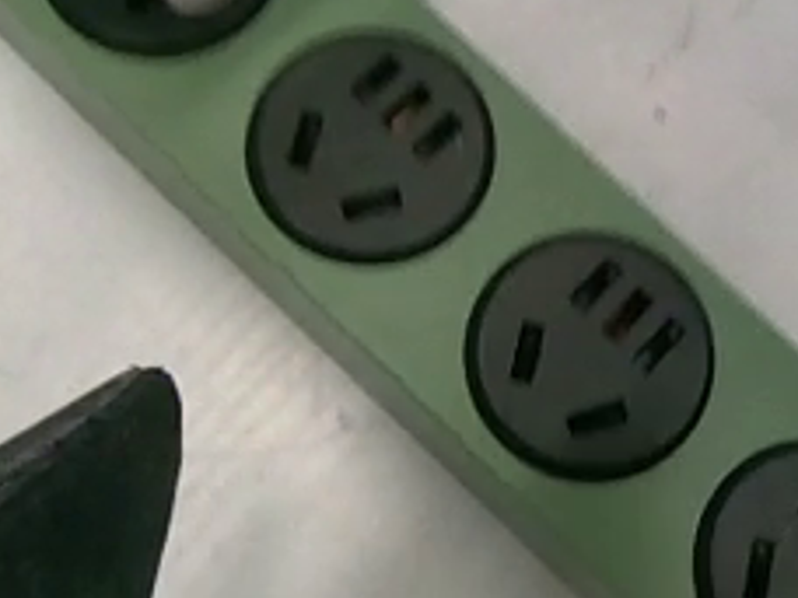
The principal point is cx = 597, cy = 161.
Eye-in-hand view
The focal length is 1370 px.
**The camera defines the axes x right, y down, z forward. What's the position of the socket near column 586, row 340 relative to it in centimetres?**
(-0.1, 2.6, 19.7)

